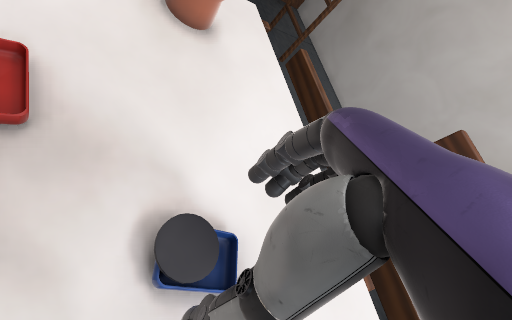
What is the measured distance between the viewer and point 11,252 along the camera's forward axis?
26.7cm

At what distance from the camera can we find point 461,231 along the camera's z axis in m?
0.081

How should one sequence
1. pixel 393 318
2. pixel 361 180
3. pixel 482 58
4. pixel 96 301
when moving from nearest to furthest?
pixel 361 180 → pixel 96 301 → pixel 393 318 → pixel 482 58

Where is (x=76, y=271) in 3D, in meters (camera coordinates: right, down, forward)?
(-0.193, 0.120, 0.290)

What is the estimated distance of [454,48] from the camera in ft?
6.470

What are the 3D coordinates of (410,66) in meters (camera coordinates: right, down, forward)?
(1.258, -0.761, 2.198)

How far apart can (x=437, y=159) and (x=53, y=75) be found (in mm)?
450

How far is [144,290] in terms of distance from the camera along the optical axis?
0.320 m

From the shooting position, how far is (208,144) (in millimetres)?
477

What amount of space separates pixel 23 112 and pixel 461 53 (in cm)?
249.2

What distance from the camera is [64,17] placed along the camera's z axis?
1.370 feet

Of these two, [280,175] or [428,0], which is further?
[428,0]

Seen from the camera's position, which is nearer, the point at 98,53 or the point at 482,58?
the point at 98,53

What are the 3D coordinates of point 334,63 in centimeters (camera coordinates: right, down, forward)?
(79.7, -98.0, 274.0)

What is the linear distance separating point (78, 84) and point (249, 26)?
0.509 meters

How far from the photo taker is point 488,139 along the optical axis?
1827 mm

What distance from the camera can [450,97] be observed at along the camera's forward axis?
1.990 meters

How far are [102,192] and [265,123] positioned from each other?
14.12 inches

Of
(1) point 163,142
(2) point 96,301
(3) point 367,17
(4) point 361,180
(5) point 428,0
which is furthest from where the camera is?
(3) point 367,17

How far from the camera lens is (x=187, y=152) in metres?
0.443

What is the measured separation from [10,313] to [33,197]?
4.43 inches

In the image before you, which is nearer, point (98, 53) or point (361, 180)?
point (361, 180)

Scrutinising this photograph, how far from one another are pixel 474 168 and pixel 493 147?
2285mm
